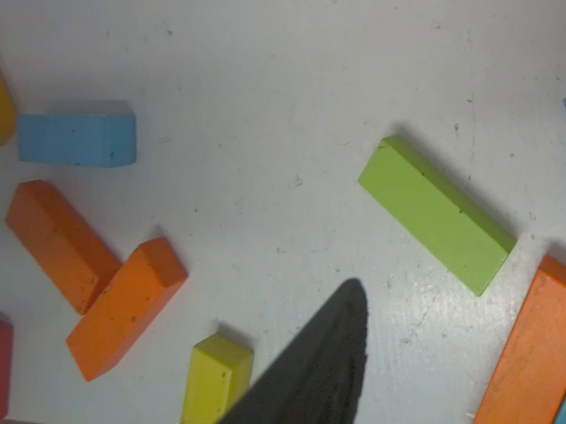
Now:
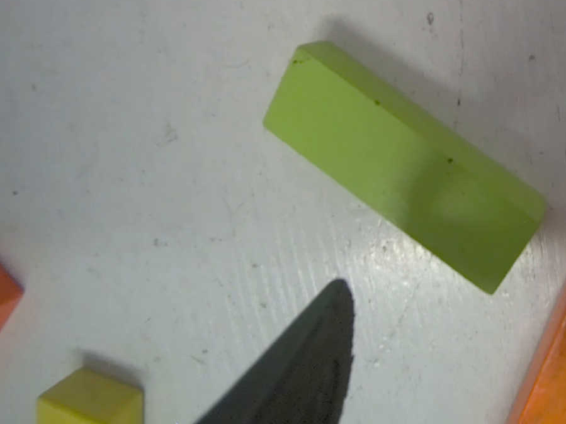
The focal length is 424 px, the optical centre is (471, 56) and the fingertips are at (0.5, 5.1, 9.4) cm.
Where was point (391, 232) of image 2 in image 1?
[424, 254]
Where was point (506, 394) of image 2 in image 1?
[486, 370]
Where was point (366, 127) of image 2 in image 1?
[416, 189]
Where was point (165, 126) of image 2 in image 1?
[295, 176]
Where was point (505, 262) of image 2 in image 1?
[489, 277]
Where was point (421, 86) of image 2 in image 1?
[448, 166]
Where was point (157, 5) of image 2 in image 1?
[301, 104]
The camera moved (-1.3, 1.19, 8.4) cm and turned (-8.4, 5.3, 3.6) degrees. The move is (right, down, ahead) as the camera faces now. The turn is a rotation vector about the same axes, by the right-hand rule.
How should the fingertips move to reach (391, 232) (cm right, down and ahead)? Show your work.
Match in image 1: (424, 254)
Lens distortion: small, but non-square pixels can throw off triangulation
Estimated depth ≈ 12.2 cm
Right of the camera ≈ -2.3 cm
Down from the camera ≈ 4.7 cm
From the fingertips = (right, down, depth) - fingertips = (-2.3, 4.7, 12.2) - (0.5, 5.1, 9.4) = (-2.8, -0.4, 2.8) cm
Between the fingers? no
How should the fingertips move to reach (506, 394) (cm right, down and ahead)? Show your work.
Match in image 1: (486, 370)
Lens distortion: small
Without the rotation = (486, 370) rotated by (8.4, -5.3, -3.6) degrees = (463, 282)
Parallax in y = 282 - 394 = -112 px
Pixels from centre = 282 - 56 = 226 px
Depth = (focal length × move down - pixels from centre × move ahead) / parallax = (424 × 1.19 - 226 × 8.4) / (-112) = (504.56 - 1898.4) / (-112) = -1393.84 / (-112) = 12.4 cm
Right of the camera ≈ 1.0 cm
Down from the camera ≈ 9.2 cm
From the fingertips = (right, down, depth) - fingertips = (1.0, 9.2, 12.4) - (0.5, 5.1, 9.4) = (0.5, 4.1, 3.0) cm
Between the fingers? no
